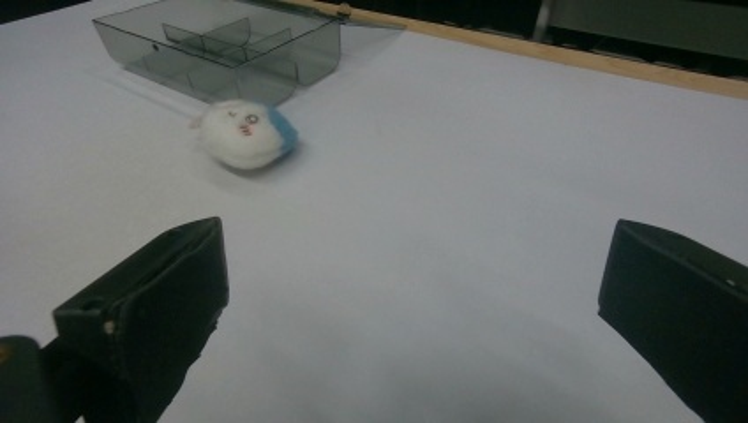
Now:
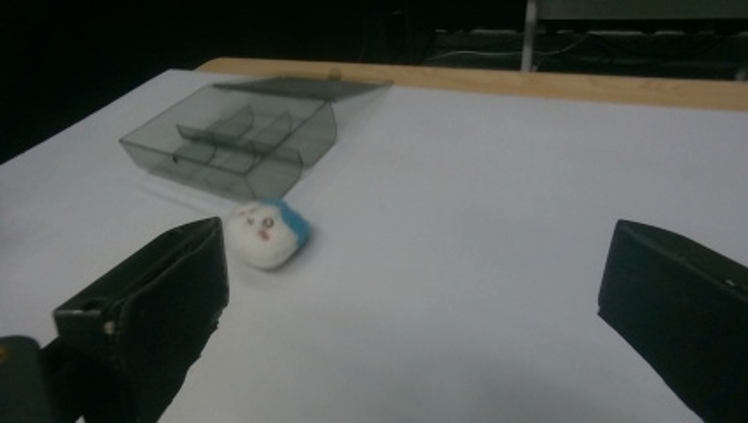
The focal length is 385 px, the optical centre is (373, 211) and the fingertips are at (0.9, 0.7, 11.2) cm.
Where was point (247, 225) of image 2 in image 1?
[228, 117]
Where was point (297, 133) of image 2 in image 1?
[298, 40]
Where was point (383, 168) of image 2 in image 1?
[385, 100]
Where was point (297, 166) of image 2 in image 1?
[292, 84]
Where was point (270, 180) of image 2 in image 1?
[261, 92]
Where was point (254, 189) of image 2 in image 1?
[242, 93]
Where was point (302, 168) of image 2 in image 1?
[297, 87]
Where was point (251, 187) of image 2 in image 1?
[239, 91]
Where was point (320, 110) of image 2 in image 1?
[326, 25]
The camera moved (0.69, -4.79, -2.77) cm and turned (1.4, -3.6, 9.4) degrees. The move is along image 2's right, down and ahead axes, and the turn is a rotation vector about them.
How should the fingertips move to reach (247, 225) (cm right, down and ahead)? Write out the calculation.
In image 1: (228, 117)
Lens distortion: small
Without the rotation = (228, 117) rotated by (-1.4, 3.6, -9.4) degrees = (243, 151)
Parallax in y = 151 - 225 = -74 px
Pixels from centre = 151 - 211 = -60 px
Depth = (focal length * move down - pixels from centre * move ahead) / parallax = (385 * (-4.79) - (-60) * (-2.77)) / (-74) = (-1844.15 - 166.2) / (-74) = -2010.35 / (-74) = 27.2 cm
Right of the camera = (x - centre x) * depth / focal length = (247 - 373) * 27.2 / 385 = -8.9 cm
Down from the camera = (y - centre y) * depth / focal length = (225 - 211) * 27.2 / 385 = 1.0 cm
Offset = (right, down, depth) - fingertips = (-8.9, 1.0, 27.2) - (0.9, 0.7, 11.2) = (-9.8, 0.3, 16.0) cm
Between the fingers? no
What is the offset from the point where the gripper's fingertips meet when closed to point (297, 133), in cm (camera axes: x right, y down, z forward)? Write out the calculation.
In image 1: (298, 40)
Lens distortion: small
Without the rotation = (298, 40) rotated by (-1.4, 3.6, -9.4) degrees = (298, 65)
Parallax in y = 65 - 133 = -68 px
Pixels from centre = 65 - 211 = -146 px
Depth = (focal length * move down - pixels from centre * move ahead) / parallax = (385 * (-4.79) - (-146) * (-2.77)) / (-68) = (-1844.15 - 404.42) / (-68) = -2248.57 / (-68) = 33.1 cm
Right of the camera = (x - centre x) * depth / focal length = (297 - 373) * 33.1 / 385 = -6.5 cm
Down from the camera = (y - centre y) * depth / focal length = (133 - 211) * 33.1 / 385 = -6.7 cm
Offset = (right, down, depth) - fingertips = (-6.5, -6.7, 33.1) - (0.9, 0.7, 11.2) = (-7.4, -7.4, 21.9) cm
Between the fingers? no
